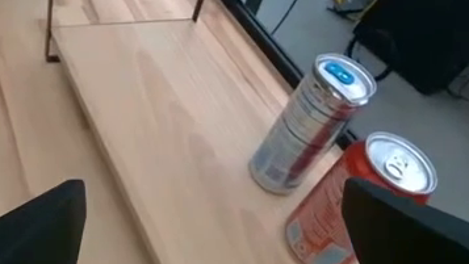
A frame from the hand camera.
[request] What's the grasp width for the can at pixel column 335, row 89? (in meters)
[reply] 0.048
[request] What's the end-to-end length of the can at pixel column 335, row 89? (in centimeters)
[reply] 14.1
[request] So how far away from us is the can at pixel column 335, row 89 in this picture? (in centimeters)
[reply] 32.2
